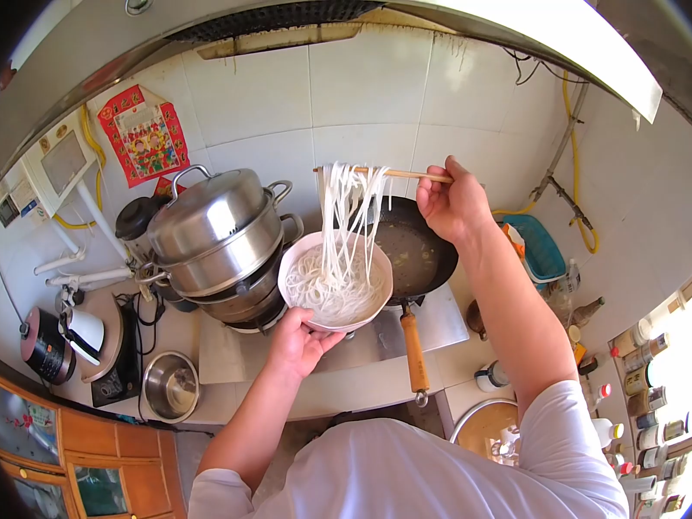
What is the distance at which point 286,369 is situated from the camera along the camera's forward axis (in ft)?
1.179

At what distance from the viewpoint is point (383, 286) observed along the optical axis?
0.476m

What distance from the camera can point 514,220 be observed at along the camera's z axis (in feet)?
3.062

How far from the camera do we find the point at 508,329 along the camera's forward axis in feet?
0.910

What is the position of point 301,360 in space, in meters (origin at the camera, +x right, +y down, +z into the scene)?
(-0.069, 0.154, 0.384)

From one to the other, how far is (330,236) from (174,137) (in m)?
0.557

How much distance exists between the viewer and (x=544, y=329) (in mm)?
252

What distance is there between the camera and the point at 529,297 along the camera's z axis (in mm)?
269

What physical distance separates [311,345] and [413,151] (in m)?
0.620

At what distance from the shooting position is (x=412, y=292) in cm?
63.5

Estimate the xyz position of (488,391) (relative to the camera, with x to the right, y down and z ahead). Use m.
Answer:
(0.431, 0.398, 0.650)

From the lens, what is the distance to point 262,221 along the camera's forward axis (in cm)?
46.6

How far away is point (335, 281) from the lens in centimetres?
46.1

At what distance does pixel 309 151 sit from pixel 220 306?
467mm

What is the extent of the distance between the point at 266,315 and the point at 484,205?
568 millimetres

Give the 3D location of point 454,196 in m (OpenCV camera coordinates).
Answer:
(0.142, -0.084, 0.322)

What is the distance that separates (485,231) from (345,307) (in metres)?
0.259
